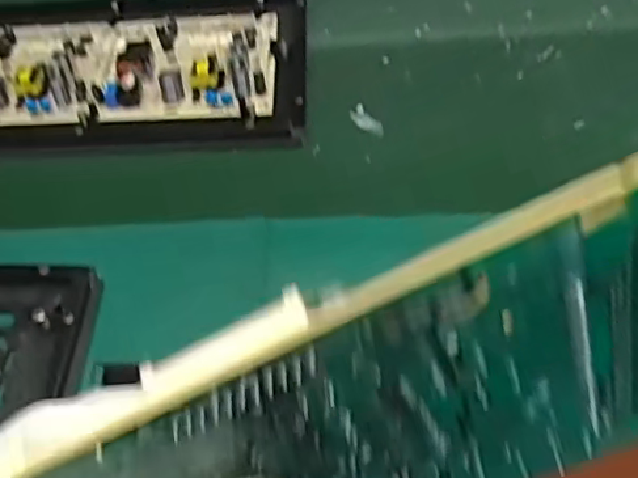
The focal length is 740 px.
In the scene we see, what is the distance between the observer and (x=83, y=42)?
0.609 metres

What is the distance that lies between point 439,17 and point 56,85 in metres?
0.312

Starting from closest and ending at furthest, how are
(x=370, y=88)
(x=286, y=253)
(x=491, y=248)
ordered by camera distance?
(x=491, y=248) < (x=286, y=253) < (x=370, y=88)

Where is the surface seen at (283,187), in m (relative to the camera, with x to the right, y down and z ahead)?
(-0.028, -0.039, 0.573)

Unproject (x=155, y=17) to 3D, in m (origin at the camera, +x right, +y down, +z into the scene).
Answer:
(-0.141, -0.190, 0.629)

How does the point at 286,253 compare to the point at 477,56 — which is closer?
the point at 286,253

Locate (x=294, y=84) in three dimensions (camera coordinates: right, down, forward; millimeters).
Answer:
(-20, -121, 584)

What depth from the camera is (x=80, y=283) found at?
17.04 inches

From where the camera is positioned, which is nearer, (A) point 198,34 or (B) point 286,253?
(B) point 286,253

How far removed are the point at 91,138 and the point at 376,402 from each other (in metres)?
0.464

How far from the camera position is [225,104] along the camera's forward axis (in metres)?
0.560

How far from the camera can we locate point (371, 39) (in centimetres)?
61.5

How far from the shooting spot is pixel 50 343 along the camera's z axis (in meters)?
0.411

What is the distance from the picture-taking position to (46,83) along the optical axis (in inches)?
22.30

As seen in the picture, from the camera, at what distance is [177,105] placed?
561 millimetres

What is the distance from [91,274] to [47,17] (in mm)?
304

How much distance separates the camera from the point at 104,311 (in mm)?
435

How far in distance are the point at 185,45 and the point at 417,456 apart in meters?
0.504

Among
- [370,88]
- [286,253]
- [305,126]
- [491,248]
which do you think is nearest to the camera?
[491,248]

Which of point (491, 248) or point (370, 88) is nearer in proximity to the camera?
point (491, 248)

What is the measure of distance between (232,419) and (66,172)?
448 mm

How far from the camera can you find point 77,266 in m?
0.443

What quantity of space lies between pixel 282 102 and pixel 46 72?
0.612ft
